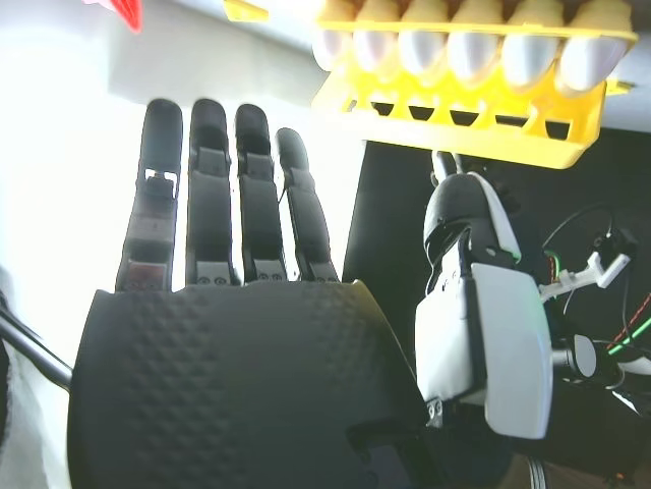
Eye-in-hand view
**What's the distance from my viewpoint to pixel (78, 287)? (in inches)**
~15.2 inches

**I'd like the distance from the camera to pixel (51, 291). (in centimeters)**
~37.1 centimeters

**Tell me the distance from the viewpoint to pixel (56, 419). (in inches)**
~15.7 inches

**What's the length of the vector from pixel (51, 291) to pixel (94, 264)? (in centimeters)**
~5.5 centimeters

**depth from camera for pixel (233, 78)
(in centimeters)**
~45.4 centimeters

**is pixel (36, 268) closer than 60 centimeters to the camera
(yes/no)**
yes

